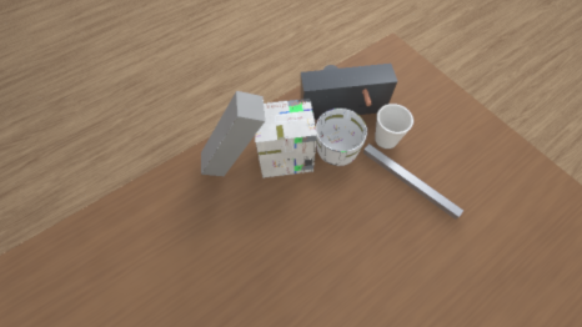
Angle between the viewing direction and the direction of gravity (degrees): 26
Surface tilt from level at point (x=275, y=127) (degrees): 0
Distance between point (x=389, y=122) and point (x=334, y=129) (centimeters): 12.4
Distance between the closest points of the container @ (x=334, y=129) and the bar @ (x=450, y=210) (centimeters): 0.9
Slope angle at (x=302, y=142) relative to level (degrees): 89
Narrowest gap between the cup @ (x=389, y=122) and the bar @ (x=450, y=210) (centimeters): 2.0
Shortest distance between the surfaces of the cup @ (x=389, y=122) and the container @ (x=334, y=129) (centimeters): 2.7
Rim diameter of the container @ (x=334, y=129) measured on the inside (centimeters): 10.2
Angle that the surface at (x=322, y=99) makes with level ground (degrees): 90
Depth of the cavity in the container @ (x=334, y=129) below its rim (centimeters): 7.2
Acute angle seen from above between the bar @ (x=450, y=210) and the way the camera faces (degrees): 46
